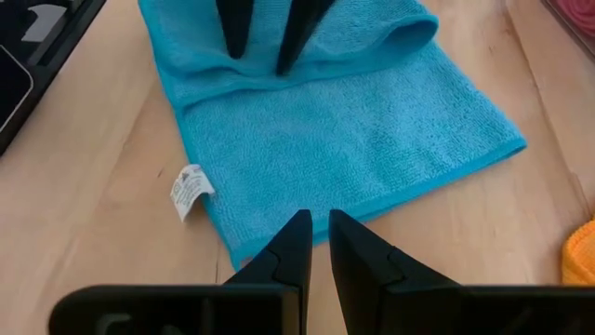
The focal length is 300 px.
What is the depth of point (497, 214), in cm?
17.6
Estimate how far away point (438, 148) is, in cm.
18.9
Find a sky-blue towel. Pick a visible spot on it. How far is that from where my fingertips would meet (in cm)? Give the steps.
Where the fingertips would meet: at (325, 221), depth ≈ 10.9 cm
Sky-blue towel: at (344, 140), depth ≈ 18.5 cm
Ahead = object depth - fingertip depth = 18.5 - 10.9 = 7.6 cm
Right of the fingertips ≈ 1.9 cm
Down from the fingertips ≈ -3.6 cm
Straight-line distance = sqrt(ahead^2 + right^2 + down^2) = sqrt(7.6^2 + 1.9^2 + (-3.6)^2) = 8.6 cm
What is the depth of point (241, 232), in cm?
15.0
